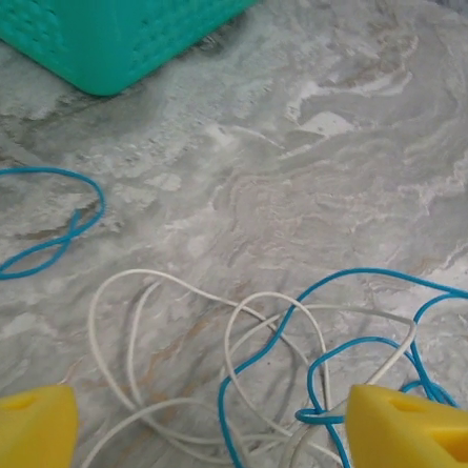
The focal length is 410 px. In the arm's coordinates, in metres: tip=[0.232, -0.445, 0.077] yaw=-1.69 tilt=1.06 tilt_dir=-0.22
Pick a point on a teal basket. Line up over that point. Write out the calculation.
Teal basket: at (100, 44)
Going straight down, the gripper lands at: (182, 450)
Gap right in the image ~ -0.049 m
Gap up in the image ~ 0.155 m
Image right, in the arm's axes = (cos(yaw), sin(yaw)) = (cos(-1.69), sin(-1.69)) = (-0.119, -0.993)
Image up, in the arm's axes = (-sin(yaw), cos(yaw)) = (0.993, -0.119)
Move = gap right * image right + gap up * image up = -0.049 * (-0.119, -0.993) + 0.155 * (0.993, -0.119) = (0.160, 0.030) m
Goal = tip + move = (0.232, -0.445) + (0.160, 0.030) = (0.392, -0.415) m
Length of the move = sqrt(0.160**2 + 0.030**2) = 0.163 m
Lined up before the move (within 0.02 m)? 0.163 >= 0.02, so no
